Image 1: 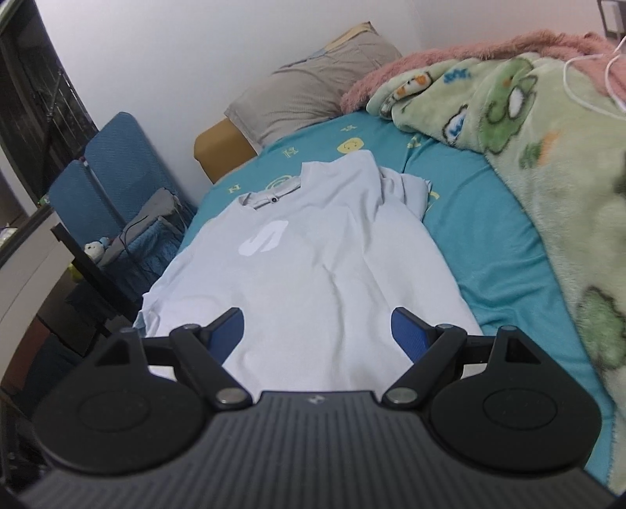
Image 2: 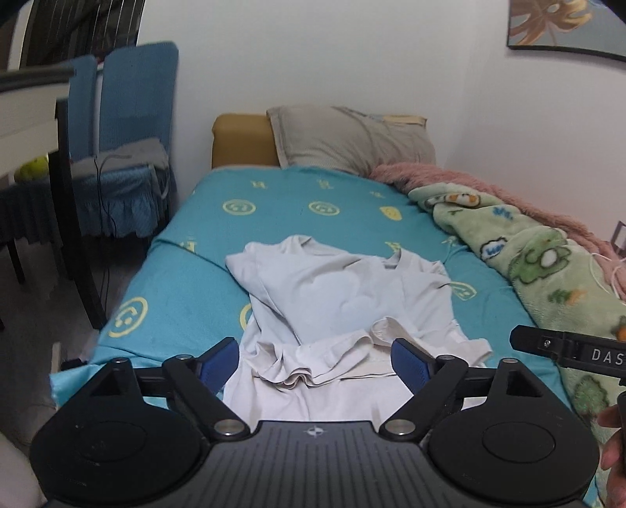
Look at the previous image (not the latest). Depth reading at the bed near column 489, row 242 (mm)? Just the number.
305
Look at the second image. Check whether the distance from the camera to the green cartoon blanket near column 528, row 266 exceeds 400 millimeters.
yes
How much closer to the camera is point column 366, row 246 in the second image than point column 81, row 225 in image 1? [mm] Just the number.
633
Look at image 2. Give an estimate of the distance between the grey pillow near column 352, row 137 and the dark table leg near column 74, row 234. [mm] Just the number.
971
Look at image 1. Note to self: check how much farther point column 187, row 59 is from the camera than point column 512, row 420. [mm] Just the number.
941
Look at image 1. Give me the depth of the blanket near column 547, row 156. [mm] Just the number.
214
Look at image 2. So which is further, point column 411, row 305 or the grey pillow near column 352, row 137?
grey pillow near column 352, row 137
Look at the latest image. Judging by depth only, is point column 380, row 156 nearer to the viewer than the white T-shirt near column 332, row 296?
no
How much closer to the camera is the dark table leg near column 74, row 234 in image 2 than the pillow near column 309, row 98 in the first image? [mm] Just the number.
360
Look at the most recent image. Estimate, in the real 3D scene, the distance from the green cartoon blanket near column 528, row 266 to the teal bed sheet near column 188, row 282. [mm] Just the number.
662
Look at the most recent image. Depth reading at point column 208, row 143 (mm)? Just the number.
1108
